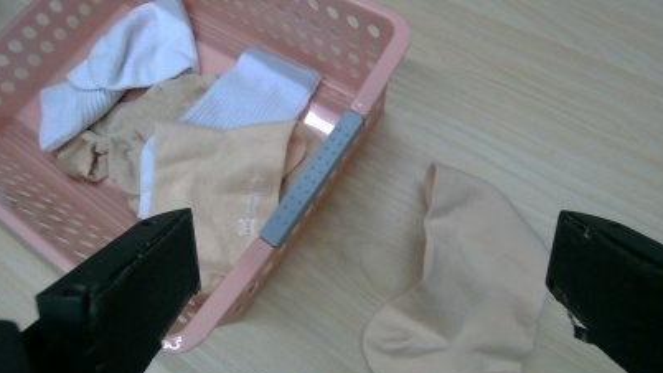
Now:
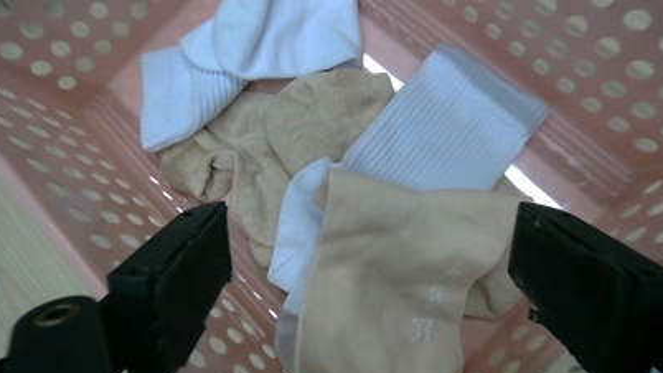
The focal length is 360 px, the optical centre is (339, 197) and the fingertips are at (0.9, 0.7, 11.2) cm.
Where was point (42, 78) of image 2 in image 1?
out of view
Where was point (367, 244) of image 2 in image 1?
[190, 166]
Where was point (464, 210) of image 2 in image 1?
[253, 135]
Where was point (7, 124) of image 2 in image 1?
out of view
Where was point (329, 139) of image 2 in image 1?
[172, 116]
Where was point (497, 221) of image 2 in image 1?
[275, 138]
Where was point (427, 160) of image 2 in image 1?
[242, 118]
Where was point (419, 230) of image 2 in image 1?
[226, 153]
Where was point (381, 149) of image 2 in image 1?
[206, 115]
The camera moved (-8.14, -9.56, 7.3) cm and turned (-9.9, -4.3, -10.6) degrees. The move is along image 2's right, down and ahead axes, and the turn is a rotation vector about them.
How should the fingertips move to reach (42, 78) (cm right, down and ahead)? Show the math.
Same point in image 1: out of view, so can't triangulate
Depth ~ 19.8 cm
Right of the camera ~ -16.5 cm
Down from the camera ~ -6.6 cm
Offset = (right, down, depth) - fingertips = (-16.5, -6.6, 19.8) - (0.9, 0.7, 11.2) = (-17.4, -7.3, 8.6) cm
Between the fingers? no
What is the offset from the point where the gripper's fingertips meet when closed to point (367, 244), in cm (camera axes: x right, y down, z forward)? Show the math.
Same point in image 1: (190, 166)
Lens distortion: small
With the camera's turn undone = (190, 166) rotated by (9.9, 4.3, 10.6) degrees = (230, 79)
Parallax in y = 79 - 244 = -165 px
Pixels from centre = 79 - 197 = -118 px
Depth = (focal length * move down - pixels from centre * move ahead) / parallax = (360 * (-9.56) - (-118) * 7.3) / (-165) = (-3441.6 - (-861.4)) / (-165) = -2580.2 / (-165) = 15.6 cm
Right of the camera = (x - centre x) * depth / focal length = (367 - 339) * 15.6 / 360 = 1.2 cm
Down from the camera = (y - centre y) * depth / focal length = (244 - 197) * 15.6 / 360 = 2.0 cm
Offset = (right, down, depth) - fingertips = (1.2, 2.0, 15.6) - (0.9, 0.7, 11.2) = (0.3, 1.3, 4.4) cm
Between the fingers? no
